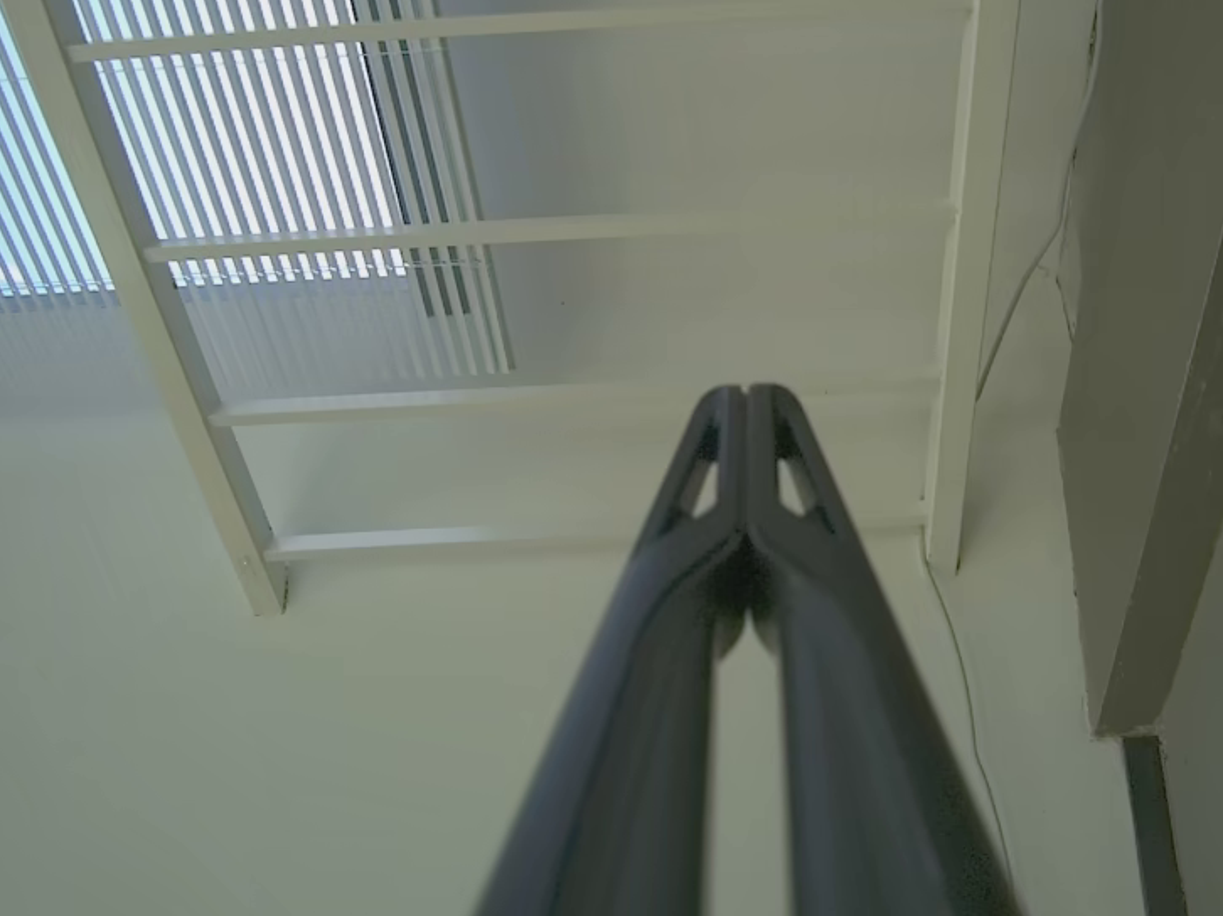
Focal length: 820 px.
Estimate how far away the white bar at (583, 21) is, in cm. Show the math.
Actual size ~ 80.0 cm
Edges: (68, 49), (968, 1)
Size in the image = sqrt((968 - 68)**2 + (49 - 1)**2) = 901 px
Distance = focal length * actual size / size in the image = 820 * 80.0 / 901 = 72.8 cm
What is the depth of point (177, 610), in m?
1.00
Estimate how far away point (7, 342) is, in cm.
109.9
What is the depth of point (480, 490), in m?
1.04
